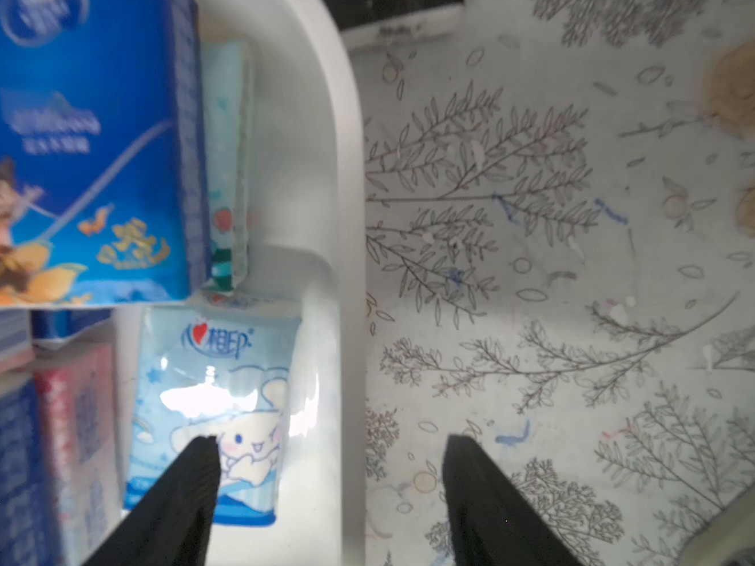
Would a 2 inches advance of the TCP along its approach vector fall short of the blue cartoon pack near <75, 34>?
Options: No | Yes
No
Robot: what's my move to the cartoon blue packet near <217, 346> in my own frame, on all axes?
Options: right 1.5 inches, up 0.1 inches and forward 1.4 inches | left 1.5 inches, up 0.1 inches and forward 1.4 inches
left 1.5 inches, up 0.1 inches and forward 1.4 inches
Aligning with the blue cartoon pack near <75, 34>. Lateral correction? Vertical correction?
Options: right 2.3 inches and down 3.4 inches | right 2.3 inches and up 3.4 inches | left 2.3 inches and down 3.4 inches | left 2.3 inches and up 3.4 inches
left 2.3 inches and up 3.4 inches
